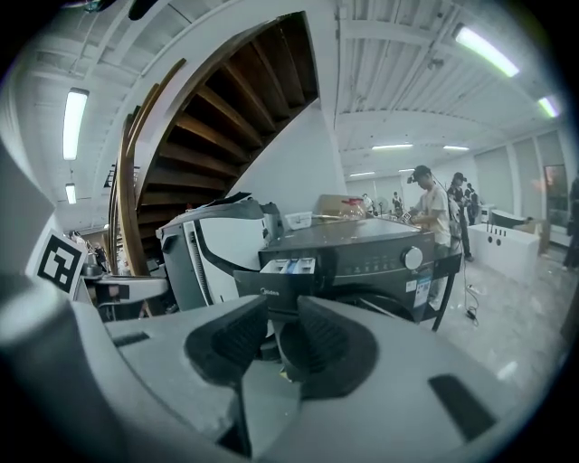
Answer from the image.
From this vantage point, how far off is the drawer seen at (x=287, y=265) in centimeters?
42.3 cm
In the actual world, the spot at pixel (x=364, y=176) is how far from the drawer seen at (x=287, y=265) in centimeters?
559.1 cm
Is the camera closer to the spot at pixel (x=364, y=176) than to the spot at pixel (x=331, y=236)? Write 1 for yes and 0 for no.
0
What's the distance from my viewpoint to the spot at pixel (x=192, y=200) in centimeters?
151.1 cm
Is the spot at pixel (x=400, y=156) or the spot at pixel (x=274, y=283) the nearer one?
the spot at pixel (x=274, y=283)
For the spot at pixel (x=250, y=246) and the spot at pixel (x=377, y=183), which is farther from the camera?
the spot at pixel (x=377, y=183)
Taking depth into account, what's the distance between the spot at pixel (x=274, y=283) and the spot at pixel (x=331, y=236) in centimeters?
30.1 cm
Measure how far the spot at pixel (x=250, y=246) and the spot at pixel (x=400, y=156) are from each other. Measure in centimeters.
553.2 cm
